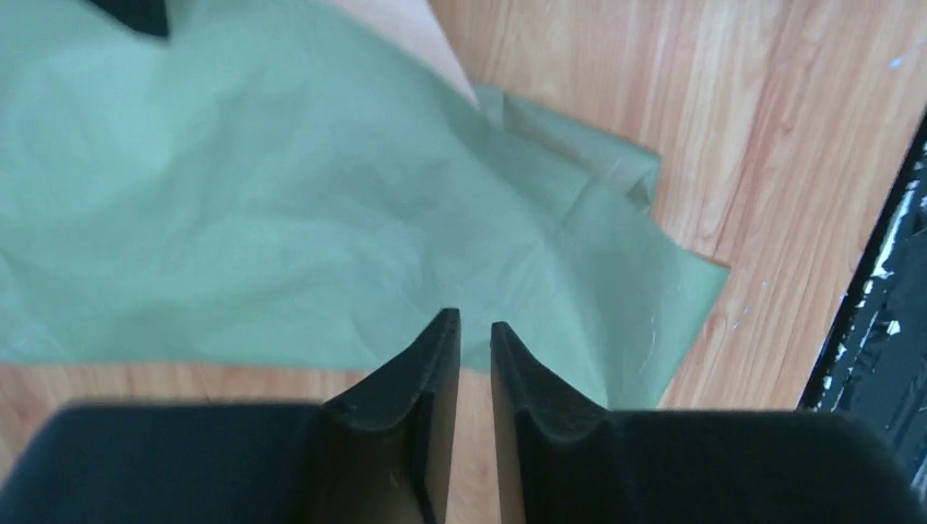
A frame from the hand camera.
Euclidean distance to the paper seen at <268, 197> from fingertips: 17cm
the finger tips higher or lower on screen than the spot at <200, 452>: higher
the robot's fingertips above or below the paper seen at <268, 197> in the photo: below
